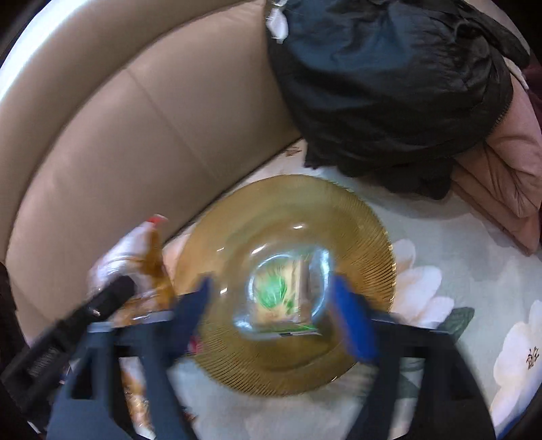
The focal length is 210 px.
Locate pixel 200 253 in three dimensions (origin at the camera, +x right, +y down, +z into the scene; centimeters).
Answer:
(-9.6, 4.1, 27.3)

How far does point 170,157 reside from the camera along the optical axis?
31.0cm

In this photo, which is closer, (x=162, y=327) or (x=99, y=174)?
(x=162, y=327)

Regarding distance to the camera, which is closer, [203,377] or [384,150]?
[384,150]

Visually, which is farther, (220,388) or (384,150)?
(220,388)

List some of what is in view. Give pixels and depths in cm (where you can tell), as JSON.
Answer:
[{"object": "small green-labelled packet", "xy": [281, 294]}, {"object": "cake packet", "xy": [135, 261]}, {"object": "plate", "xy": [339, 217], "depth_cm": 23.6}]

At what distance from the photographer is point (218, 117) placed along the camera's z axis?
31.5 centimetres

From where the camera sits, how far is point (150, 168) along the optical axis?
301 mm

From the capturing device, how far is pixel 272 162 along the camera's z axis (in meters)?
0.41

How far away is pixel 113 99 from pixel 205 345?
390 millimetres

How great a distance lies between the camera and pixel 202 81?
27.1 cm

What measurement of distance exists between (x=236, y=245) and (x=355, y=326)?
8.75 inches

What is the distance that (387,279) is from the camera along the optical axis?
0.17m

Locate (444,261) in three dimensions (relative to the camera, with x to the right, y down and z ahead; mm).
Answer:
(220, 48, 195)

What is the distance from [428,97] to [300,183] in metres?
0.18

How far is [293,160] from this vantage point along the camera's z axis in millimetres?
394

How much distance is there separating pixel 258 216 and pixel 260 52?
294 mm

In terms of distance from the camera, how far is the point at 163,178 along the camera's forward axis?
12.62 inches
